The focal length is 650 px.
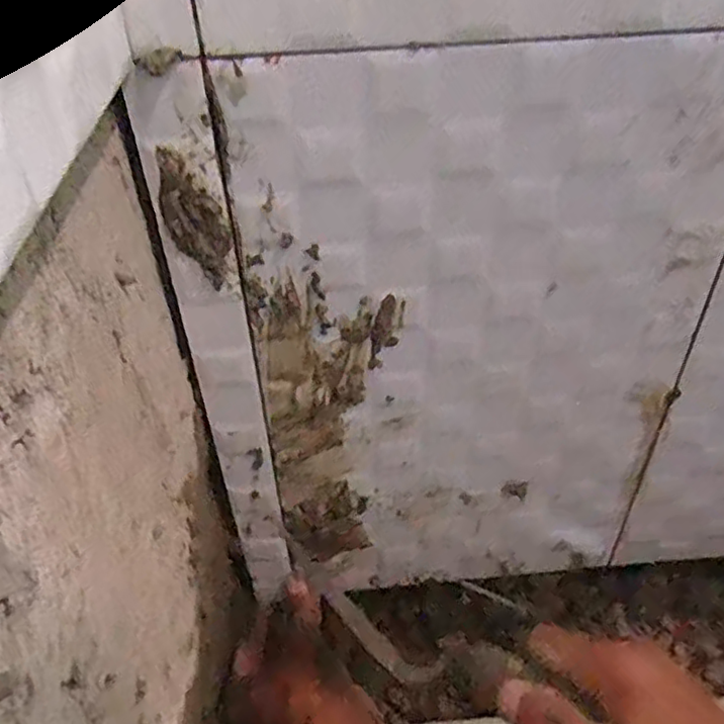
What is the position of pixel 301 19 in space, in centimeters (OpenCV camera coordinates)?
(-2.4, -13.4, 25.4)

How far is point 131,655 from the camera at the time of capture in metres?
0.24

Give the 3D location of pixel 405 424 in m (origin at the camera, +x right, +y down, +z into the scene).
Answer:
(0.027, 0.038, 0.401)

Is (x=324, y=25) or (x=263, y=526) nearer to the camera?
(x=324, y=25)

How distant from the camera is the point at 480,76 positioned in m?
0.27

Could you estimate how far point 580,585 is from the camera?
550 mm

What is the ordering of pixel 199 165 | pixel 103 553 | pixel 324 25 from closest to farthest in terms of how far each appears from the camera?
1. pixel 103 553
2. pixel 324 25
3. pixel 199 165

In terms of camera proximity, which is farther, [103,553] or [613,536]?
[613,536]

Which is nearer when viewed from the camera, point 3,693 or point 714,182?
point 3,693

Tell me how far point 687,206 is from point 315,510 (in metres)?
0.29

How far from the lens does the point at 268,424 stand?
0.39m

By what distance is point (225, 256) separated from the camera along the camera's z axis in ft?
1.03

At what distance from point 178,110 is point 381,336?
0.15 metres

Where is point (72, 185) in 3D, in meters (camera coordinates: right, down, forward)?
(-0.097, -0.059, 0.217)

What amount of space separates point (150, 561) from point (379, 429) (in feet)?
0.55

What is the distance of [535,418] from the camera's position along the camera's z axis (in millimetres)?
400

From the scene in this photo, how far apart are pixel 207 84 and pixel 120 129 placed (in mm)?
44

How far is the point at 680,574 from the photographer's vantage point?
54.9 cm

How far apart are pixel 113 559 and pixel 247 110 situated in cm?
18.5

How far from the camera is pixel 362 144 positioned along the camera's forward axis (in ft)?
0.94

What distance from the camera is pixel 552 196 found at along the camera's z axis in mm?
310

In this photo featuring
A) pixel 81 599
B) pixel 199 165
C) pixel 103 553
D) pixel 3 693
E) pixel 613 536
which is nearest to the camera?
pixel 3 693

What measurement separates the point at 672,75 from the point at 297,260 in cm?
18.4
